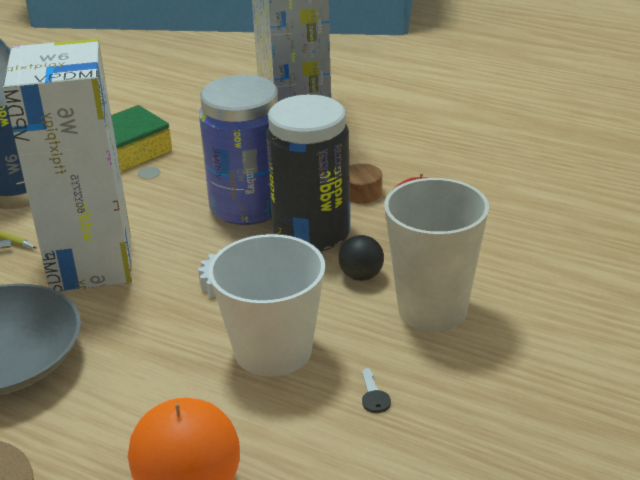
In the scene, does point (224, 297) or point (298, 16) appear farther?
point (298, 16)

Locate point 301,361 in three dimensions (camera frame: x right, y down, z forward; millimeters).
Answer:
(-14, 95, 801)

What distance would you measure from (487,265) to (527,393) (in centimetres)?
16.5

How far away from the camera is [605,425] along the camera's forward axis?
0.74 metres

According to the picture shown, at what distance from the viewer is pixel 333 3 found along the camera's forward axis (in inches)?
51.93

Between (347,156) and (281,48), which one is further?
(281,48)

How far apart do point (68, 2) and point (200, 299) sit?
649mm

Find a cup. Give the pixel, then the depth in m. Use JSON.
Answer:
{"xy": [269, 323], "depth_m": 0.756}

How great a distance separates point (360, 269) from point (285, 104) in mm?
160

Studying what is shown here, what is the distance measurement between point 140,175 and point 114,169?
196 millimetres

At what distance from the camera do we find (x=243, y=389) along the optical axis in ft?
2.58

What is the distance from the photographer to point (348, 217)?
93.6cm

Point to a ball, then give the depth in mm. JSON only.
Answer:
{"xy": [361, 257], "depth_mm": 871}

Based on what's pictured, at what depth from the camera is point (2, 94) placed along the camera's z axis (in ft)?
3.11

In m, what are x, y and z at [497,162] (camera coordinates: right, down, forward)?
(0.183, -0.080, 1.057)

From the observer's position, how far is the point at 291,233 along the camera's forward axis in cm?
92.1

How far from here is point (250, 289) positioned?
2.708 ft

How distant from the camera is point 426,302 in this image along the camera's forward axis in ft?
2.68

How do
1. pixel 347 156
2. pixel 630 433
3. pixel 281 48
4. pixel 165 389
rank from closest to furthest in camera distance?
pixel 630 433 → pixel 165 389 → pixel 347 156 → pixel 281 48
